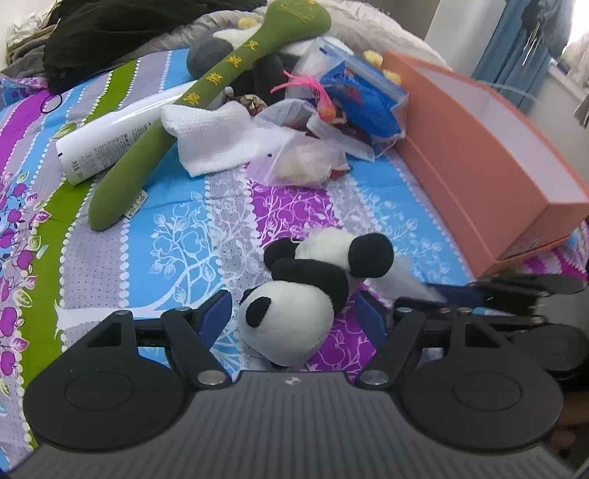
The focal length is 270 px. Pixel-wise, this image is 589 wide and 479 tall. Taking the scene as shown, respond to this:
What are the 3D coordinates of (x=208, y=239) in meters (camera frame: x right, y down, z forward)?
(-0.073, 0.006, 0.226)

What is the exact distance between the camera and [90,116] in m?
0.291

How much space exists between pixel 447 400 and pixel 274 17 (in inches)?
17.02

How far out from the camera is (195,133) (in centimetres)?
23.6

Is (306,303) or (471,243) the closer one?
(306,303)

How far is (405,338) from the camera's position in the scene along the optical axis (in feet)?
0.261

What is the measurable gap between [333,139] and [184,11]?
0.440m

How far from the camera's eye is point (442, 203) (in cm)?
29.8

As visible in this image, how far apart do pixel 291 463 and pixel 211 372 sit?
0.110 ft

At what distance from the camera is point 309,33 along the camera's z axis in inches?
12.75

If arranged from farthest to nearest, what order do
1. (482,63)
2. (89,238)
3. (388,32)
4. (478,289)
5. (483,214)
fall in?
(482,63) > (388,32) > (483,214) > (89,238) > (478,289)

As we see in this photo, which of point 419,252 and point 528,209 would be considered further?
point 419,252

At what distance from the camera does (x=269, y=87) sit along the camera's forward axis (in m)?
0.336

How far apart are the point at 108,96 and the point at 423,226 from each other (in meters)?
0.496

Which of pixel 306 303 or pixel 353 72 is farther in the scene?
pixel 353 72

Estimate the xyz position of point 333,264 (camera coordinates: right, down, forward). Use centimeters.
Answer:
(2.2, 1.8, 15.5)

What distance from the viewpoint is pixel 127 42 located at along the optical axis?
1.201 ft

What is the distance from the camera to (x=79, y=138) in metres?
0.214

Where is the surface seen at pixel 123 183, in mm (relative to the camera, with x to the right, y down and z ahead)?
(-156, -44, 215)

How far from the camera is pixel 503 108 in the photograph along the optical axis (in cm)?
41.6

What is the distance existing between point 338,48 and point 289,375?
1.145ft

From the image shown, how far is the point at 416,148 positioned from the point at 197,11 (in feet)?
1.704

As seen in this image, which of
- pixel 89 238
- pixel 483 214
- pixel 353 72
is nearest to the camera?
pixel 89 238
